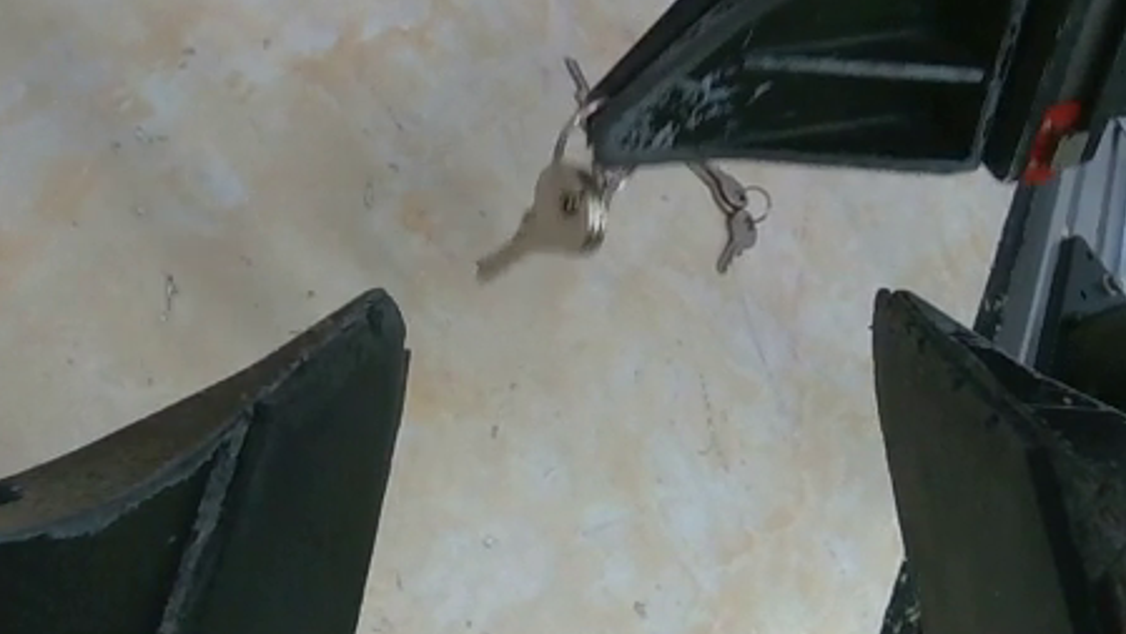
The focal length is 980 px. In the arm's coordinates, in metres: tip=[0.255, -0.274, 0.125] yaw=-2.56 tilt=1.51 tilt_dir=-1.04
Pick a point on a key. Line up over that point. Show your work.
Key: at (565, 221)
Going straight down, the gripper lands at: (334, 506)
Error right in the image ≈ 0.011 m
Error up in the image ≈ 0.044 m
Image right, in the arm's axes = (cos(yaw), sin(yaw)) = (cos(-2.56), sin(-2.56)) = (-0.836, -0.549)
Image up, in the arm's axes = (-sin(yaw), cos(yaw)) = (0.549, -0.836)
Move = error right × image right + error up × image up = 0.011 × (-0.836, -0.549) + 0.044 × (0.549, -0.836) = (0.015, -0.043) m
Target = tip + move = (0.255, -0.274) + (0.015, -0.043) = (0.270, -0.317) m
Length of the move = √(0.015² + (-0.043)²) = 0.046 m
Lined up before moving (within 0.02 m)? 0.046 ≥ 0.02, so no
